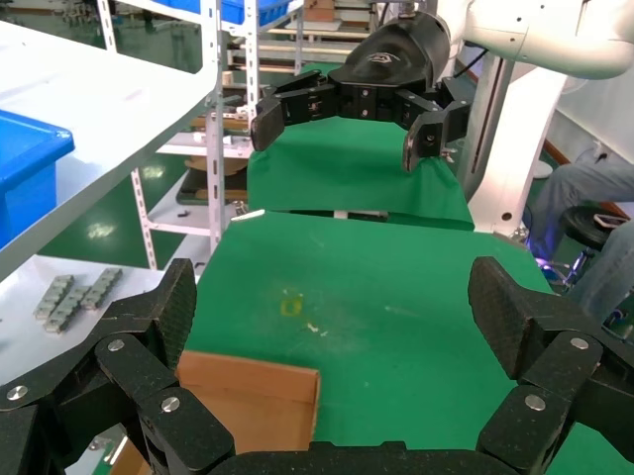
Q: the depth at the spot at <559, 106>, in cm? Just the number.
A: 358.7
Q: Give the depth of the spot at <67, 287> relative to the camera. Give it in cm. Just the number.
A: 83.2
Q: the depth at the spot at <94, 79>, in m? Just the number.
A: 0.581
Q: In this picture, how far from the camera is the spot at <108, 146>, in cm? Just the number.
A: 45.5
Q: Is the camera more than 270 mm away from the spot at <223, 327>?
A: yes
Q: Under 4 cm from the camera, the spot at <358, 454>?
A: no
